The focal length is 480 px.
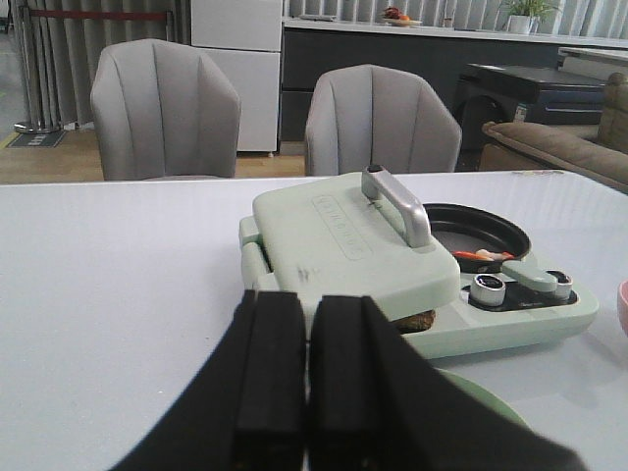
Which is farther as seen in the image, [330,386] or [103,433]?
[103,433]

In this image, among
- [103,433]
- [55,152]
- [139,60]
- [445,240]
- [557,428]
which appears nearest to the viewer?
[103,433]

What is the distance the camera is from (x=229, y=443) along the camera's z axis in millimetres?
64

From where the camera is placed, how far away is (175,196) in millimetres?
844

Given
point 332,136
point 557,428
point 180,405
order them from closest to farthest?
point 180,405
point 557,428
point 332,136

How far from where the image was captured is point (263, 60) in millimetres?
3209

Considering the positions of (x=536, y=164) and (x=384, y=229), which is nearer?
(x=384, y=229)

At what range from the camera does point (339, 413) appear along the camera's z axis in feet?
0.259

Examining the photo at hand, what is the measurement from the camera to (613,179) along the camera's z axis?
1.489m

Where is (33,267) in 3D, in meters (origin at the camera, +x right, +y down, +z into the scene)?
(-0.354, 0.068, 0.611)

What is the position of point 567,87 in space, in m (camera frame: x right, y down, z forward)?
(1.137, -0.566, 2.183)

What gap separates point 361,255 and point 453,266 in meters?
0.086

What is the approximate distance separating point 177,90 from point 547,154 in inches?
51.71

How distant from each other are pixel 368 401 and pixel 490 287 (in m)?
0.446

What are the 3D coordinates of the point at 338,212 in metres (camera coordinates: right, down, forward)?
(0.026, -0.001, 0.545)

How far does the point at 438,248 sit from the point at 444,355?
10.7cm

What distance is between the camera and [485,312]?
485 millimetres

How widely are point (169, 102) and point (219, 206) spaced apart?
101.3cm

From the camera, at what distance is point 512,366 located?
50.4 centimetres

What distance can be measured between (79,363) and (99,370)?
2.3 centimetres

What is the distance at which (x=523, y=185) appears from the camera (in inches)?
40.57

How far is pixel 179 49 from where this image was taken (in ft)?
5.534
